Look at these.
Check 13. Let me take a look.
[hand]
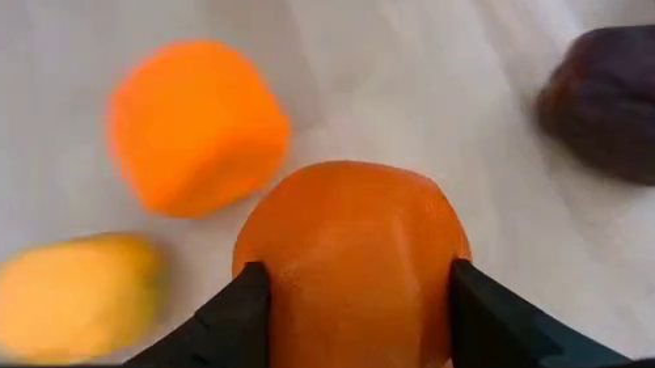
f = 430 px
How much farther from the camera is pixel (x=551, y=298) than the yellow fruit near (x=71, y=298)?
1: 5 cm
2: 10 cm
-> 1: 5 cm
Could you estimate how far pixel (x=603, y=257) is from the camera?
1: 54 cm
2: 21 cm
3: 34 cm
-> 2: 21 cm
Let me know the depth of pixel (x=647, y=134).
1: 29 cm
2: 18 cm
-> 2: 18 cm
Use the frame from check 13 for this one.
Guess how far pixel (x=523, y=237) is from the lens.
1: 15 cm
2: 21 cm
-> 2: 21 cm
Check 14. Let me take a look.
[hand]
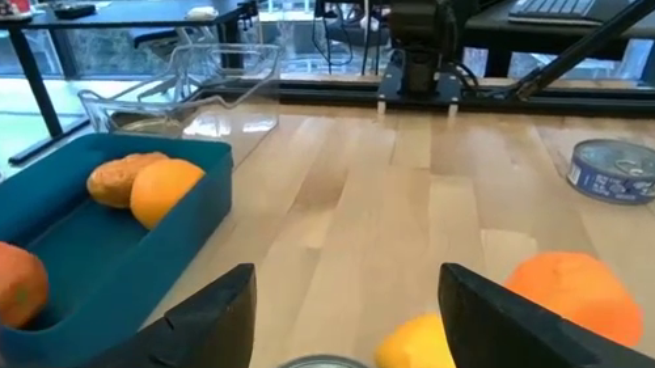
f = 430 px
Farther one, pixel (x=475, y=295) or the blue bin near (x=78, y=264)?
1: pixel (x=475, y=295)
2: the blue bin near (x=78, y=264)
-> 2: the blue bin near (x=78, y=264)
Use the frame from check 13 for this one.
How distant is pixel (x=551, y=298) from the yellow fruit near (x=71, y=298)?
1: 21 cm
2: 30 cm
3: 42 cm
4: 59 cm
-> 1: 21 cm
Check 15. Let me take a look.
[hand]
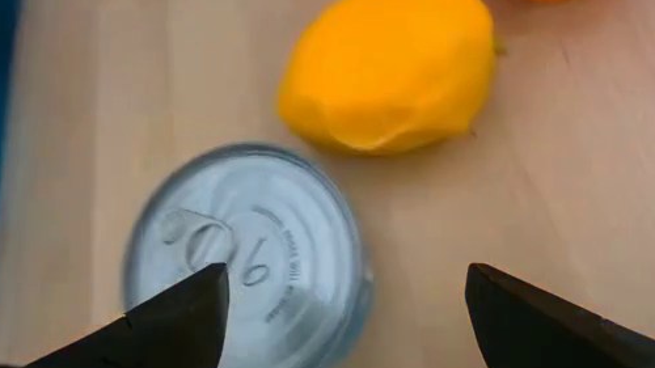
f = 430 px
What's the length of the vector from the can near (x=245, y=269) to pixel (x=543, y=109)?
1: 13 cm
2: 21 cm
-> 1: 13 cm
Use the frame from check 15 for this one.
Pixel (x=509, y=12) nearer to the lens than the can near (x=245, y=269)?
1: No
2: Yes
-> 1: No
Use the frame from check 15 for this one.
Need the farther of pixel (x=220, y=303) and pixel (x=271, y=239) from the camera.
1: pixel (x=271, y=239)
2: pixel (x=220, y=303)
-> 1: pixel (x=271, y=239)
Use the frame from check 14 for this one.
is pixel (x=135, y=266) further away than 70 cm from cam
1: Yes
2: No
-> 2: No
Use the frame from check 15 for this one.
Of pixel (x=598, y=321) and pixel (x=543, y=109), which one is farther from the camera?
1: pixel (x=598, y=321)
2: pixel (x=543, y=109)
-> 2: pixel (x=543, y=109)
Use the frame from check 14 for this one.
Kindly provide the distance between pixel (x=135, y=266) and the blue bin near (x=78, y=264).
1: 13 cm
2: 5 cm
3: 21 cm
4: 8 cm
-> 1: 13 cm
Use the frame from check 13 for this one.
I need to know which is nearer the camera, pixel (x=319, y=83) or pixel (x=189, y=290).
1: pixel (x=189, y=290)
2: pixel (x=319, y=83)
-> 1: pixel (x=189, y=290)
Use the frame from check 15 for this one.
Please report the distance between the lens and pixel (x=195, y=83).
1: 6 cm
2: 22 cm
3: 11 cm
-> 2: 22 cm
